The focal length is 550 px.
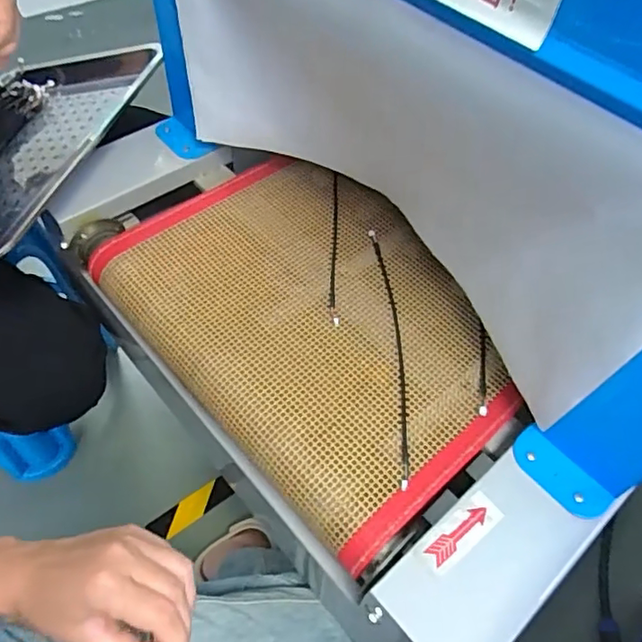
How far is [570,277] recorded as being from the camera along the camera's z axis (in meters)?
0.374

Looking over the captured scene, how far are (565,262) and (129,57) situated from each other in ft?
1.976

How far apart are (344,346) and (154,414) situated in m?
0.689

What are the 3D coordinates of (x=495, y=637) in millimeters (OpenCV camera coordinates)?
(115, 209, 366)

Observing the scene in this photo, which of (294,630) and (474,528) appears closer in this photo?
(474,528)

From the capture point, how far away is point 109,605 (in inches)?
11.96

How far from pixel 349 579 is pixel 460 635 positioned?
10.5 cm

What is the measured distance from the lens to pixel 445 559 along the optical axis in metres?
0.393

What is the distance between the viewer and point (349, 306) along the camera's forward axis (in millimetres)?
534

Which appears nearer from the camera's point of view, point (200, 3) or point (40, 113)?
point (200, 3)

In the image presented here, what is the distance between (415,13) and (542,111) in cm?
9.6

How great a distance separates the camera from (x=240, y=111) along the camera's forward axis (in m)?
0.575

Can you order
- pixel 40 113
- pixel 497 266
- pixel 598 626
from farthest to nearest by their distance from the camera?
pixel 598 626 > pixel 40 113 > pixel 497 266

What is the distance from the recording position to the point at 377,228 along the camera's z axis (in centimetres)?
59.4

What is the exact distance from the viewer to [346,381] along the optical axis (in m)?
0.492

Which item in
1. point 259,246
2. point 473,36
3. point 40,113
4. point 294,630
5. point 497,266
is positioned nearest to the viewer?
point 473,36

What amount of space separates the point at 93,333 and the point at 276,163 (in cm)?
29.1

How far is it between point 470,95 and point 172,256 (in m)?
0.333

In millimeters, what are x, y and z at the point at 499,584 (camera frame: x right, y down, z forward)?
(124, 183, 385)

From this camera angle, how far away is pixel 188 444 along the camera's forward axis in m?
1.066

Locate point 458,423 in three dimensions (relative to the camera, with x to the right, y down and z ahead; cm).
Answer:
(11.6, 8.7, 47.0)

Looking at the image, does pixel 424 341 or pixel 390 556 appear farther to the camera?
pixel 424 341

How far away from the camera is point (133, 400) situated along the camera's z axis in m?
1.100
